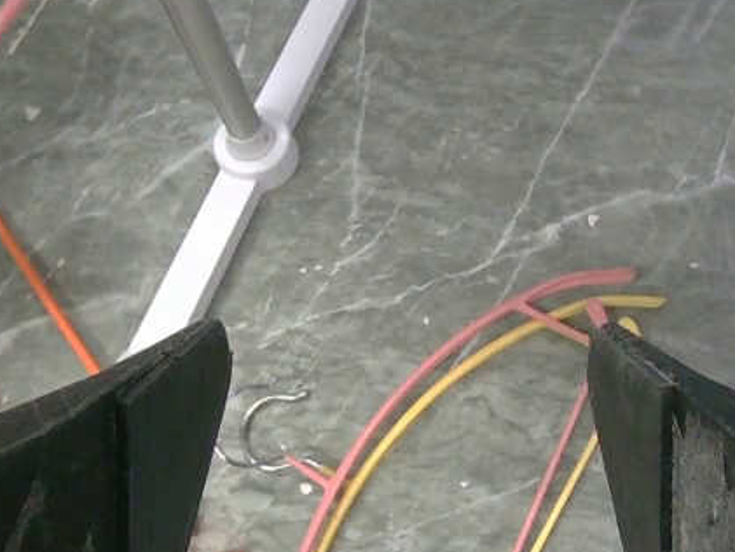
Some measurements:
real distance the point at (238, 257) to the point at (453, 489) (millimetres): 216
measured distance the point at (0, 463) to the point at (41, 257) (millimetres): 475
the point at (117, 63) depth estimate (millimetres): 568
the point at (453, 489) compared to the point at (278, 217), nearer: point at (453, 489)
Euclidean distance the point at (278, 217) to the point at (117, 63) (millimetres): 199
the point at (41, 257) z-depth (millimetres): 511
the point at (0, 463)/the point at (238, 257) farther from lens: point at (238, 257)
